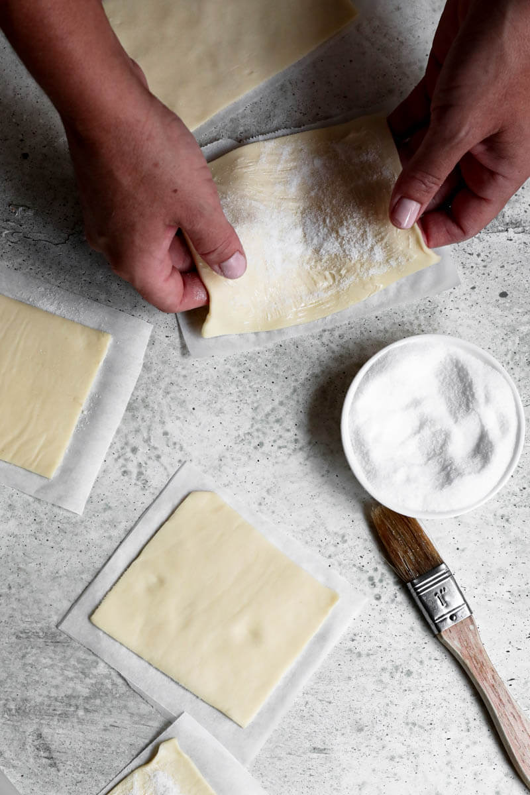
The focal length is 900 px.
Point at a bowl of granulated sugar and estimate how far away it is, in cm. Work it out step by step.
Position in the image: (433, 426)
Edges: (428, 518), (436, 334)
Size in pixels = √((436 - 428)² + (518 - 334)²) = 184 px
Physical size ≈ 10.6 cm
Distance = focal length · physical size / size in pixels = 900 · 10.6 / 184 = 51.8 cm
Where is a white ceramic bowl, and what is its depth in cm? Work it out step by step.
Position in the image: (354, 454)
Edges: (381, 502), (481, 348)
Size in pixels = √((481 - 381)² + (502 - 348)²) = 184 px
Physical size ≈ 10.5 cm
Distance = focal length · physical size / size in pixels = 900 · 10.5 / 184 = 51.4 cm
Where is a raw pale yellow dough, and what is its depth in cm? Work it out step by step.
Position in the image: (310, 228)
Edges: (214, 335), (389, 130)
Size in pixels = √((389 - 214)² + (335 - 130)²) = 270 px
Physical size ≈ 15.6 cm
Distance = focal length · physical size / size in pixels = 900 · 15.6 / 270 = 52.0 cm
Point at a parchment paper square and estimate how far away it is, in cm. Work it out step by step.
Position in the image: (170, 688)
Edges: (106, 564), (308, 678)
Size in pixels = √((308 - 106)² + (678 - 564)²) = 232 px
Physical size ≈ 13.8 cm
Distance = focal length · physical size / size in pixels = 900 · 13.8 / 232 = 53.5 cm
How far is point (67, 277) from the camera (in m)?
0.548
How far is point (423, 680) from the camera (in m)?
0.533
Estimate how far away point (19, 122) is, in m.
0.551
